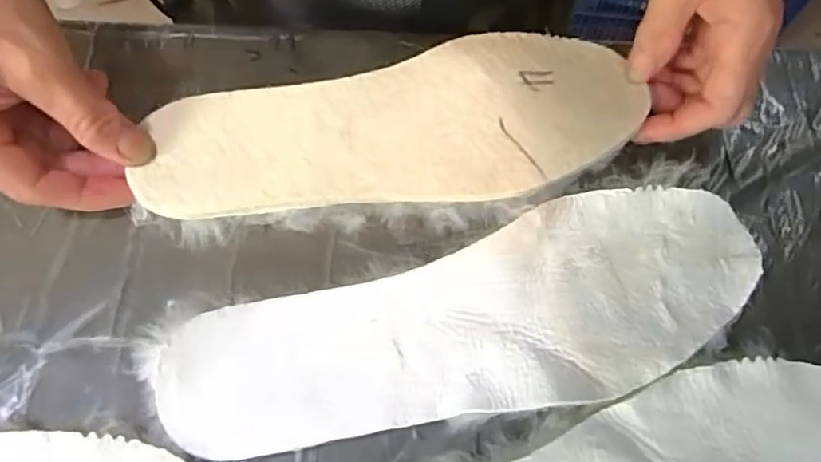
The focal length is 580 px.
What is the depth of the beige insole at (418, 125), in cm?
28.3
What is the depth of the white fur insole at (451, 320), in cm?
24.7
